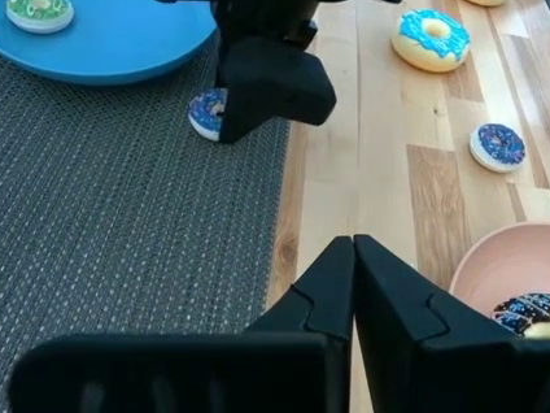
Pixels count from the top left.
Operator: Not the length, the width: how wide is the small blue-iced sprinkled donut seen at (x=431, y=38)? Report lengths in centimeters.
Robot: 7.6 cm.
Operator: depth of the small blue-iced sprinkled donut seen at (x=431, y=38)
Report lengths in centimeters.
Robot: 43.2 cm.
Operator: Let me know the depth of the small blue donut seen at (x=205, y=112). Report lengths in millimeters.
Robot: 332 mm.
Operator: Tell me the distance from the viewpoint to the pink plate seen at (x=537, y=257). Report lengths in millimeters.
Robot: 318 mm.
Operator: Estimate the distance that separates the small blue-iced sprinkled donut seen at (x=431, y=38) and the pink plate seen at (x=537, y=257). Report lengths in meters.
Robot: 0.241 m.
